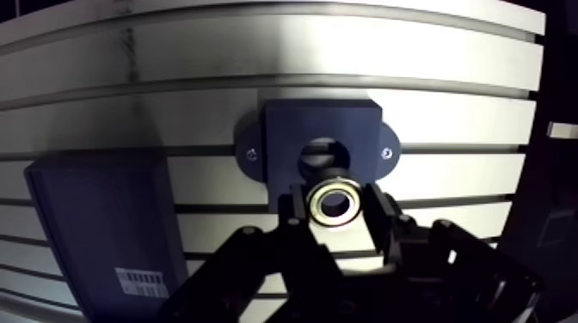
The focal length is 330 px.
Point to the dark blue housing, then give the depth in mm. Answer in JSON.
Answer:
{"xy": [292, 129], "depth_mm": 205}

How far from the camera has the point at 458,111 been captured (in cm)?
22.5

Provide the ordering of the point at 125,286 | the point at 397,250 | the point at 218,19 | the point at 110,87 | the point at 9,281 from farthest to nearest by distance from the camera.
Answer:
the point at 9,281 > the point at 125,286 > the point at 110,87 > the point at 218,19 > the point at 397,250

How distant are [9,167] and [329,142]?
0.299 metres

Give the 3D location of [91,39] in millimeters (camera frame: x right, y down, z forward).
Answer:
(-135, -92, 201)

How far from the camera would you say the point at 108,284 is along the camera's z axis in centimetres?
28.9

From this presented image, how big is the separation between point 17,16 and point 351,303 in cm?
30.2

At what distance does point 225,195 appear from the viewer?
253 mm

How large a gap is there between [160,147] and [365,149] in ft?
0.487

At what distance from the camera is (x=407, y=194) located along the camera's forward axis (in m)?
0.254

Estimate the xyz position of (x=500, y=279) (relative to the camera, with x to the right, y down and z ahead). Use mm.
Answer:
(79, 40, 91)

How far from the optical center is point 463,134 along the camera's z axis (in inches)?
9.15

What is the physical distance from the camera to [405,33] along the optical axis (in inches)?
8.00

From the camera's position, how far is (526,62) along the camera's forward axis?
0.206 meters

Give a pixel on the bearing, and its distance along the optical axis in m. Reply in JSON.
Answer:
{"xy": [334, 201], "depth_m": 0.182}

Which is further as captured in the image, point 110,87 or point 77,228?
point 77,228

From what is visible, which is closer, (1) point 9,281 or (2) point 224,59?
(2) point 224,59

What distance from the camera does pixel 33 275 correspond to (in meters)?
0.303

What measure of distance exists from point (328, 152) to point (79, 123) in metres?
0.195

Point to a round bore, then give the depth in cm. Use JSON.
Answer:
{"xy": [320, 153], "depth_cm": 23.4}
